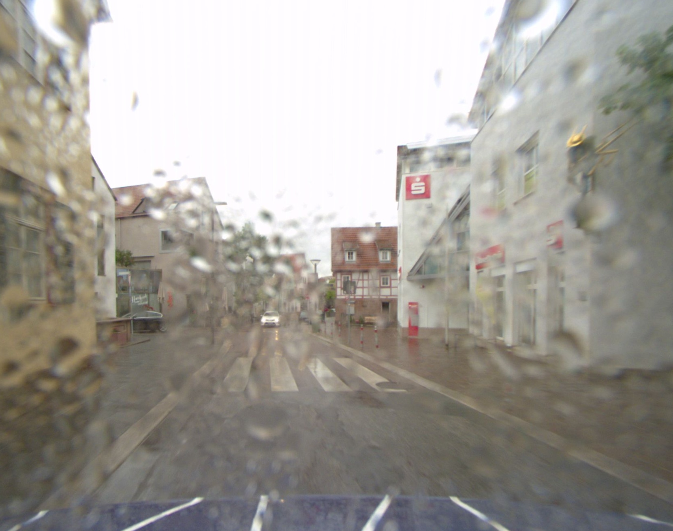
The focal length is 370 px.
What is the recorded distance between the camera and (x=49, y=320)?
4.60 m

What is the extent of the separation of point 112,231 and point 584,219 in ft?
106

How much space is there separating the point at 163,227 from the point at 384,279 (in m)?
24.4

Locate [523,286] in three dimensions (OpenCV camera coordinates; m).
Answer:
(5.59, 0.75, 12.81)

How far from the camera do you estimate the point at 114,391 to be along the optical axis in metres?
6.20

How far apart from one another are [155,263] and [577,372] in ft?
115

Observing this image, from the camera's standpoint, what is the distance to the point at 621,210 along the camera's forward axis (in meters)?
9.07

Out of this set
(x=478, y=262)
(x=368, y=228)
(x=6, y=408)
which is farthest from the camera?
(x=368, y=228)

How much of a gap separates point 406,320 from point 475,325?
4.55m

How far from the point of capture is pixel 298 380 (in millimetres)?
8606

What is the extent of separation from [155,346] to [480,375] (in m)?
13.3

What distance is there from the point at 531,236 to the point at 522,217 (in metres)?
0.88

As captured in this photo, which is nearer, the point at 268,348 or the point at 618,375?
the point at 618,375

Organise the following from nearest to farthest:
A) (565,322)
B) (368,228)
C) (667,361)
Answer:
1. (667,361)
2. (565,322)
3. (368,228)

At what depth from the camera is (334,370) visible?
10.1m

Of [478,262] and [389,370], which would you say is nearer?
[389,370]

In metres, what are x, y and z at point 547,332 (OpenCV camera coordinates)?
(5.34, 1.84, 10.82)

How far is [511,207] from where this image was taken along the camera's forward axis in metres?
13.5

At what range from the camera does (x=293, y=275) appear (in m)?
78.6

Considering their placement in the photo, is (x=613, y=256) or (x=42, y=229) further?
(x=613, y=256)

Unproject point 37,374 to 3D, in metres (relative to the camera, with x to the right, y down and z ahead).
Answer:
(-4.06, 1.45, 4.21)

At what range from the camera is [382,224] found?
43.8 m

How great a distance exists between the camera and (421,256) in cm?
2071
